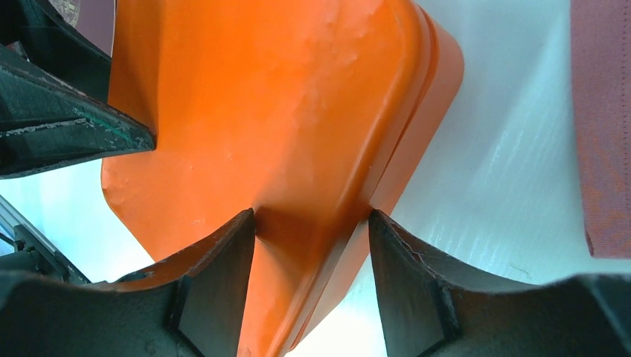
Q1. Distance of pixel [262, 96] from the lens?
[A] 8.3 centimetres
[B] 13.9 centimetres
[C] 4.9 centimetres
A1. B

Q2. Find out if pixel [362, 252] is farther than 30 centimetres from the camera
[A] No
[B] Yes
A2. A

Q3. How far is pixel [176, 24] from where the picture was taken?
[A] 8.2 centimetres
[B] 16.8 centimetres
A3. B

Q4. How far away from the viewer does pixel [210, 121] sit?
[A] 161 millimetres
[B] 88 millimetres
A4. A

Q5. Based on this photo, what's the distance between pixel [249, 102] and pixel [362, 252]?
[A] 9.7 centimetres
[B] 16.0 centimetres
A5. A

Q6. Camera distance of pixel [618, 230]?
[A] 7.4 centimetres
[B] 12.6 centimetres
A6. B

